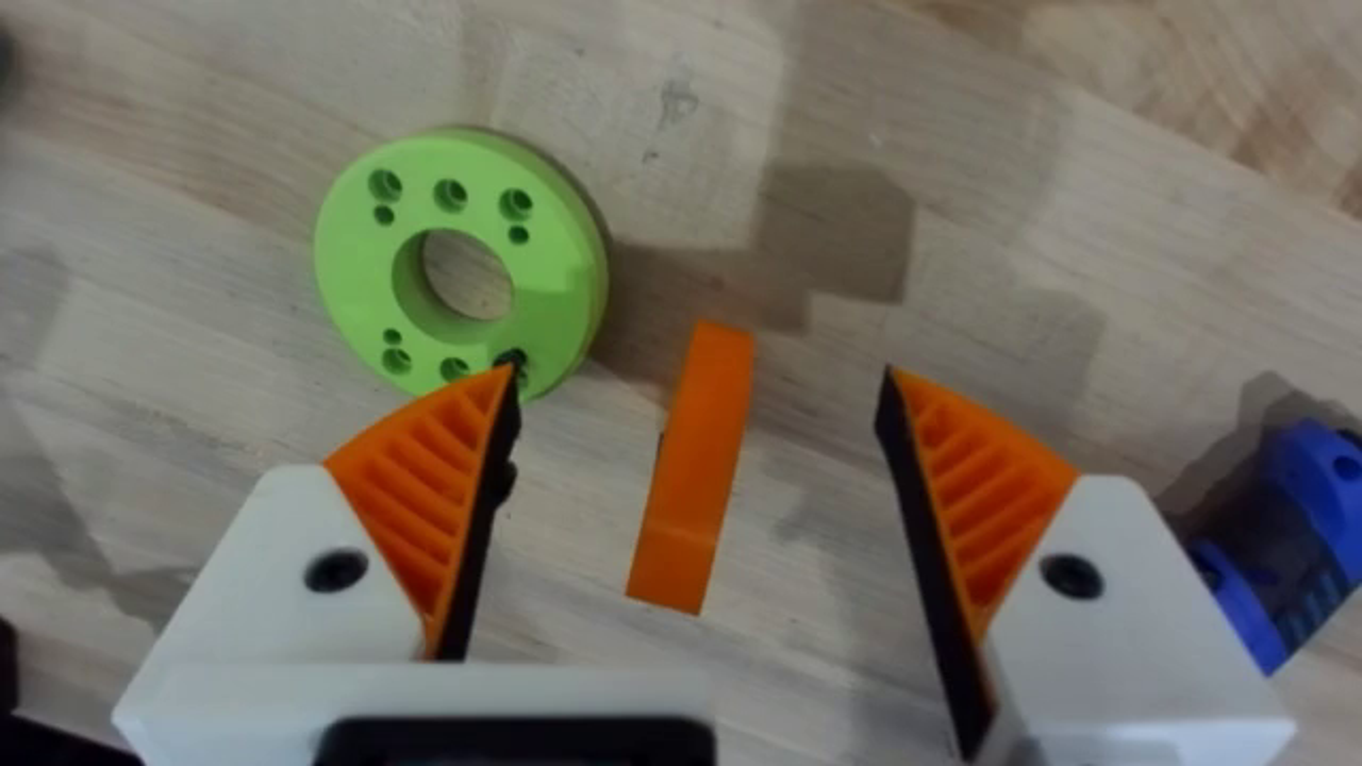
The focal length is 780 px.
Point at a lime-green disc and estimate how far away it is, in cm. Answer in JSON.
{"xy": [460, 181], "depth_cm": 21.9}
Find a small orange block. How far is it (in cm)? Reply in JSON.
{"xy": [707, 422], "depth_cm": 20.7}
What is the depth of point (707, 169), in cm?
23.3
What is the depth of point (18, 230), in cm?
26.4
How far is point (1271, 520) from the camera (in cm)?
24.0
